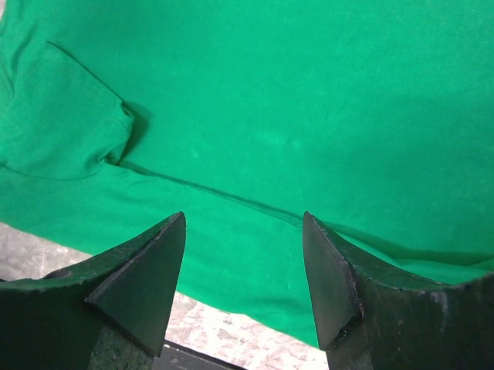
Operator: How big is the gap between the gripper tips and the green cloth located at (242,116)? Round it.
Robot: 16 centimetres.
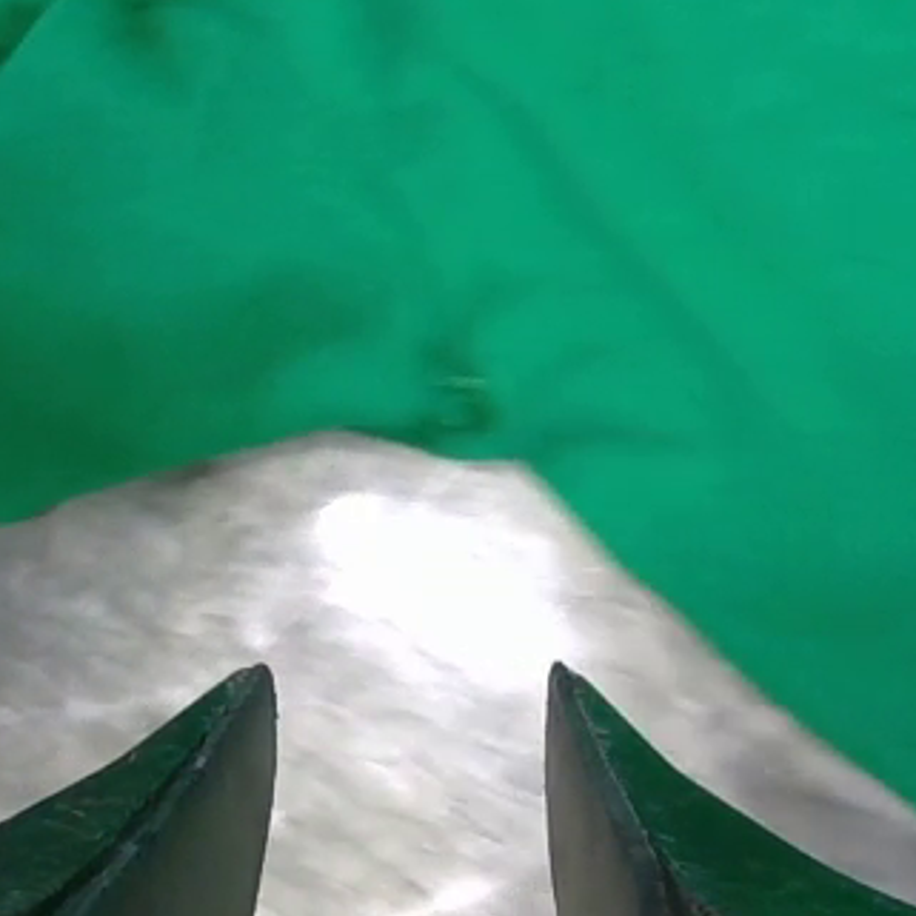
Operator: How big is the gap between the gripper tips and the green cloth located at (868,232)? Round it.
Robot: 12 centimetres.
